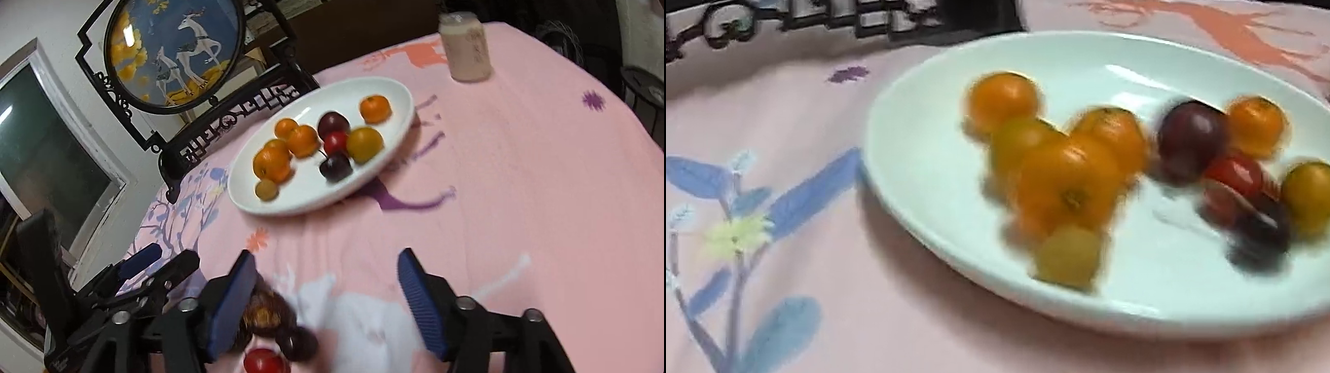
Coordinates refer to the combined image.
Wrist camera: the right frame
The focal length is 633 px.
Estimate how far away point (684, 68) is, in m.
0.41
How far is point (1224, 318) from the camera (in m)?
0.20
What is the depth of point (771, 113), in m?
0.36
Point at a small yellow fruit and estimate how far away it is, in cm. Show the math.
Location: (1068, 255)
Endpoints: (1034, 248), (1101, 265)
Apparent size = sqrt((1101 - 1034)^2 + (265 - 248)^2) = 69 px
Actual size: about 2.6 cm
Distance = focal length * actual size / apparent size = 633 * 2.6 / 69 = 23.9 cm
